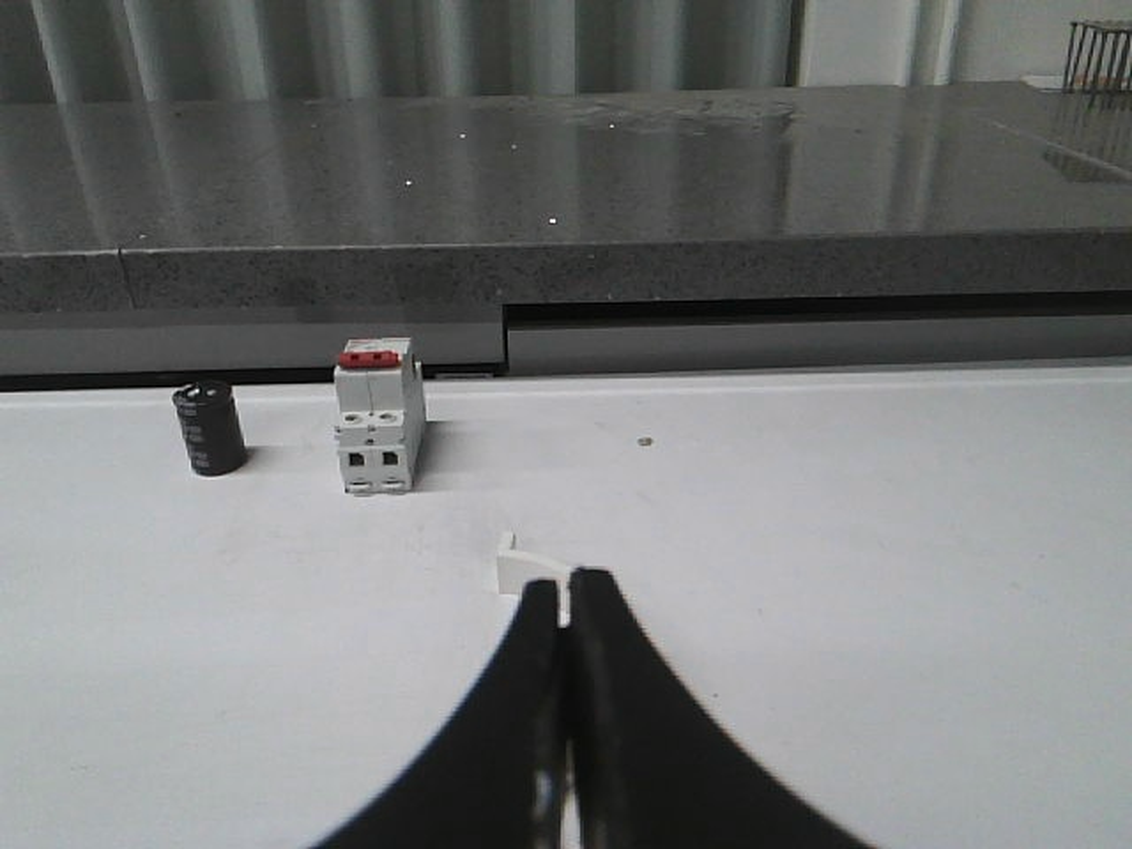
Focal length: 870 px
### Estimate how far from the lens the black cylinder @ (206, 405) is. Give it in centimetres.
46.8 cm

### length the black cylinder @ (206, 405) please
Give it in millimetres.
52 mm

